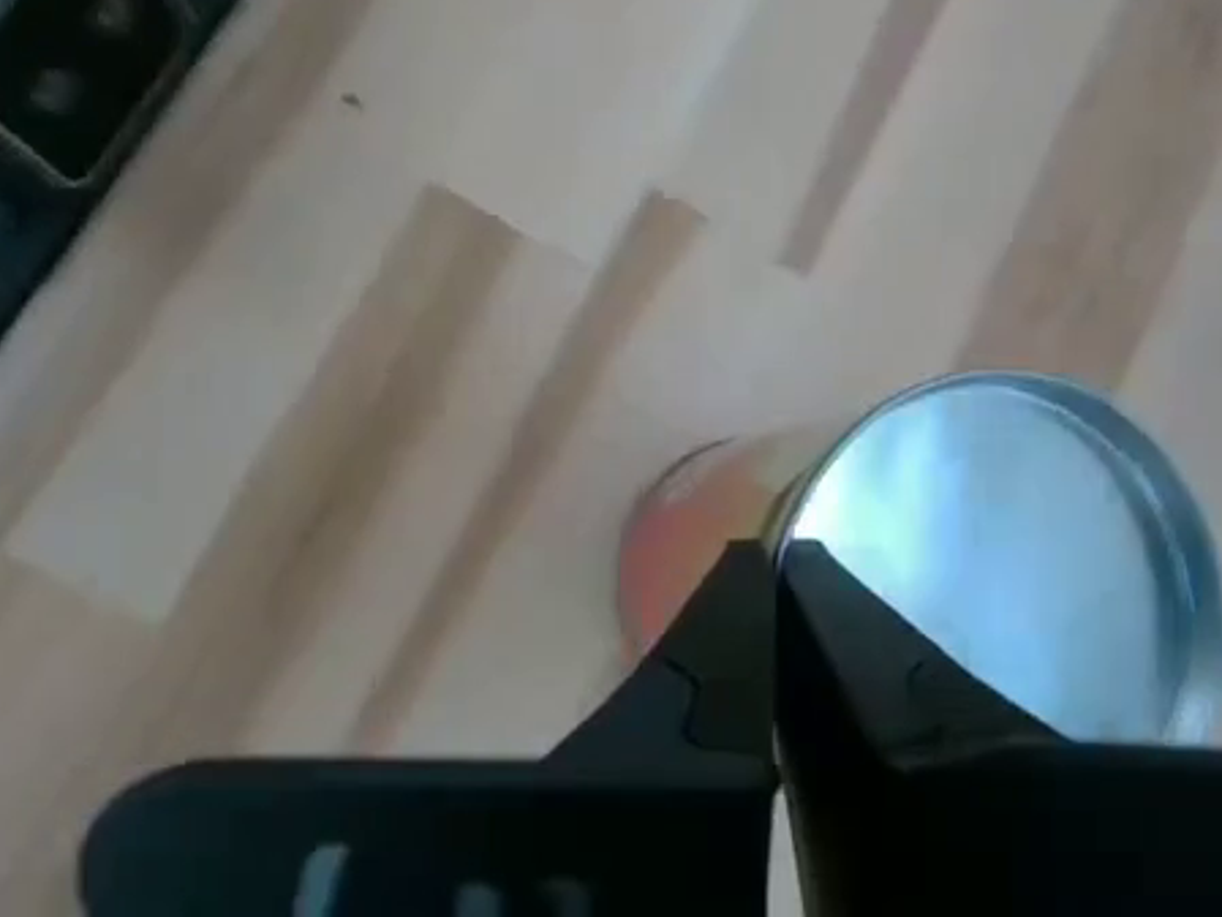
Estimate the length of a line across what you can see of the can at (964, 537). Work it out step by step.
True size ≈ 10.4 cm
Endpoints: (663, 478), (1221, 589)
Size in pixels = √((1221 − 663)² + (589 − 478)²) = 569 px
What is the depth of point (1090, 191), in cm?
22.3
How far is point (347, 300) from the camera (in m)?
0.181
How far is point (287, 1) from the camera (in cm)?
18.3
